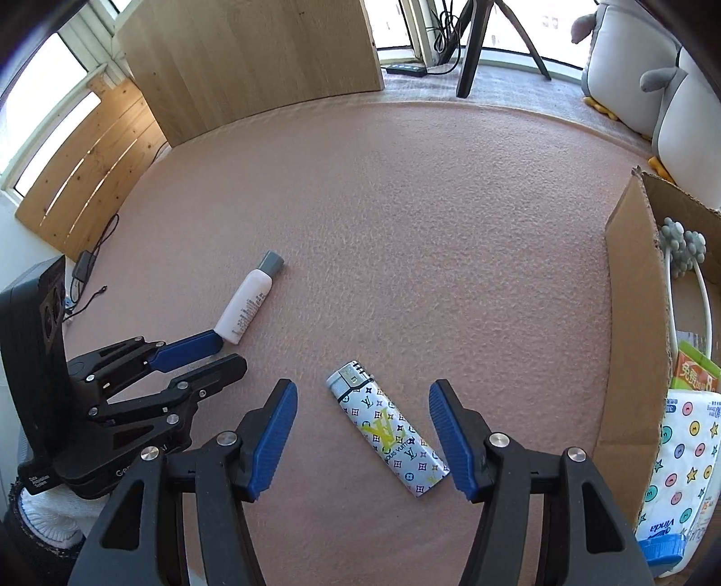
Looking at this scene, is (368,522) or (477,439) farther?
(368,522)

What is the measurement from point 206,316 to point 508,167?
0.283m

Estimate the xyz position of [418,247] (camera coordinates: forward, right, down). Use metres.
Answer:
(0.179, 0.038, -0.044)

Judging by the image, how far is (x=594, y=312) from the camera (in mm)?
128

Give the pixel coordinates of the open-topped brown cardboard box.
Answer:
(631, 324)

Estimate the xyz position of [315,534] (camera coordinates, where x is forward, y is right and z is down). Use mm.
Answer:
(126, -28, 133)

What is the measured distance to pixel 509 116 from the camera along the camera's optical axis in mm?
210

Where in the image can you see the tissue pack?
(681, 455)

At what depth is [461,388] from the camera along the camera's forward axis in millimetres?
139

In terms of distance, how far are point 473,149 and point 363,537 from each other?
0.987ft

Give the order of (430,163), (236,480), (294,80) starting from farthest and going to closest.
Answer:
1. (294,80)
2. (430,163)
3. (236,480)

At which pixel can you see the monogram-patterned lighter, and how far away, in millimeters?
(388,435), 131 millimeters

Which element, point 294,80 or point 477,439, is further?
point 294,80

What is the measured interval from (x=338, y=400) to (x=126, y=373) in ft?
0.467

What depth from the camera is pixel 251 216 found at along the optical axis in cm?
24.4

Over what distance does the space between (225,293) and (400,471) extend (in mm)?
188

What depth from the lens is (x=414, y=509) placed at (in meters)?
0.120

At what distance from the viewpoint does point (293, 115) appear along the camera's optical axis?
0.322 metres

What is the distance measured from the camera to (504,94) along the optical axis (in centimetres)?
23.4

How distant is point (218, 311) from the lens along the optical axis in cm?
20.9
